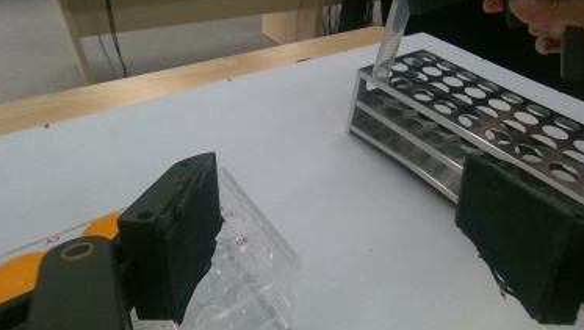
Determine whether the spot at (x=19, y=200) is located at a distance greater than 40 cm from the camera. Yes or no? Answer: no
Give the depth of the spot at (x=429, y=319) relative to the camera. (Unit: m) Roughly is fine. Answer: 0.22 m
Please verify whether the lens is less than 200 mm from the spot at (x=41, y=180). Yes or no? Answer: no
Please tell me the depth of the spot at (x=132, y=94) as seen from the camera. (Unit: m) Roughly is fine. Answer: 0.43 m
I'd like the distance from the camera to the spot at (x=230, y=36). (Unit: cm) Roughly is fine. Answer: 228 cm
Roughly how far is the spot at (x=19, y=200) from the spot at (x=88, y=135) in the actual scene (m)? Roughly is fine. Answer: 0.09 m
